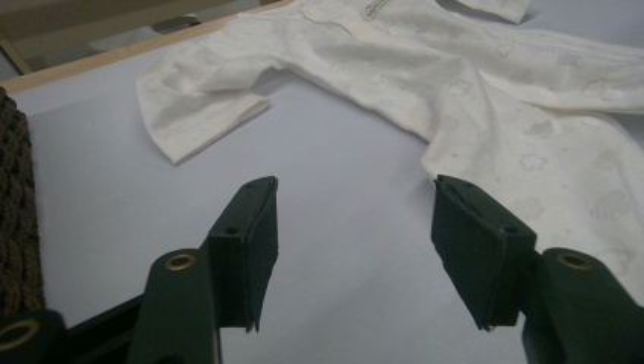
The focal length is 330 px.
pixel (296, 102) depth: 25.8 cm
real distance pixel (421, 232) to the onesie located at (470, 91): 13.5 cm
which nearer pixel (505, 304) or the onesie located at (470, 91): pixel (505, 304)
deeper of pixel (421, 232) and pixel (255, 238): pixel (421, 232)
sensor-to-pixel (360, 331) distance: 13.6 cm
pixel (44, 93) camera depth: 29.7 cm
